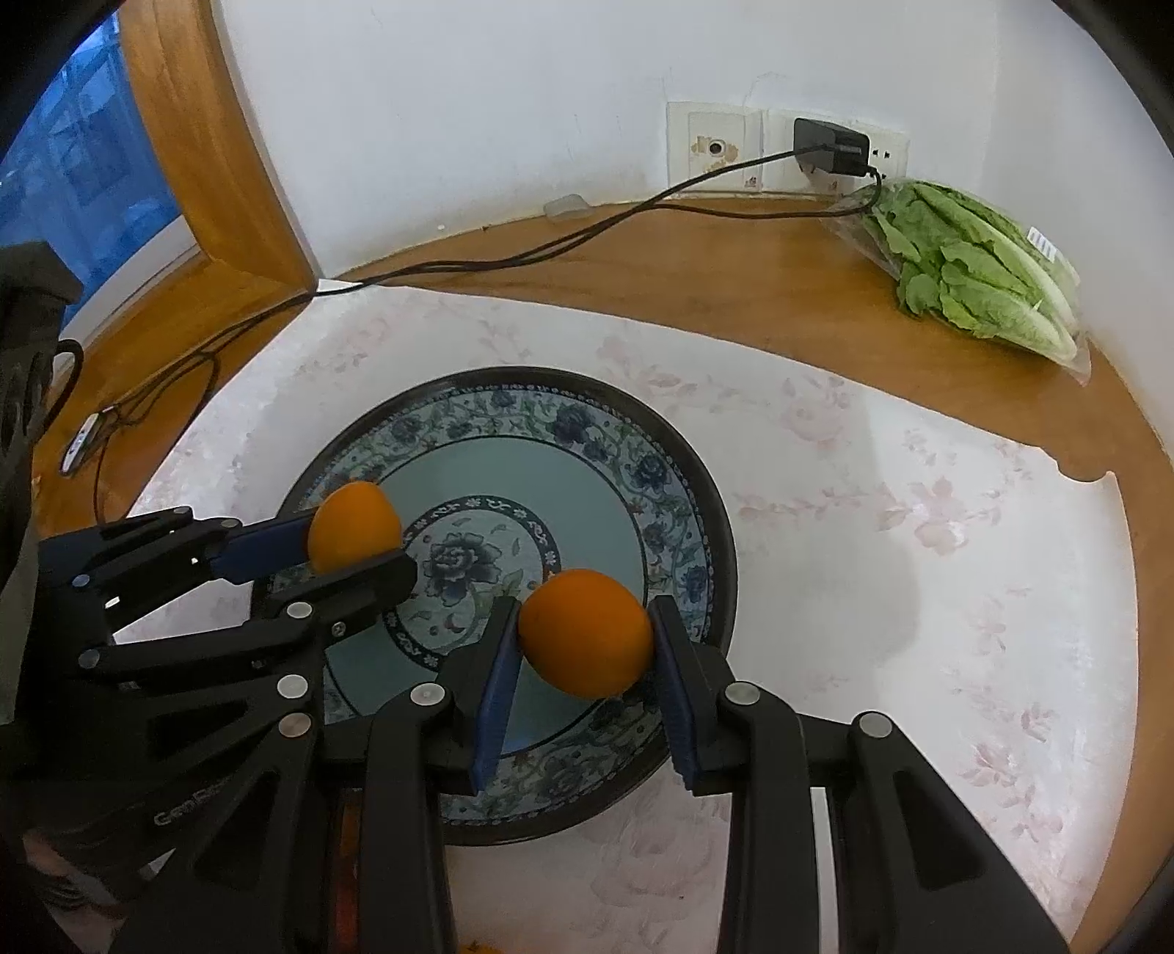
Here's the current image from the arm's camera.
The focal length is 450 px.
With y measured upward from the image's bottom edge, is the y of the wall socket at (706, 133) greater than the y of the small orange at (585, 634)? Yes.
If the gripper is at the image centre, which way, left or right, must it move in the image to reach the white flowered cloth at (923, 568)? Right.
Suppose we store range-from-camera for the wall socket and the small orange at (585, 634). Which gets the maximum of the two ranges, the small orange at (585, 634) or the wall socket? The wall socket.
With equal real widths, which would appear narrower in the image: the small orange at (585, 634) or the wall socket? The wall socket.
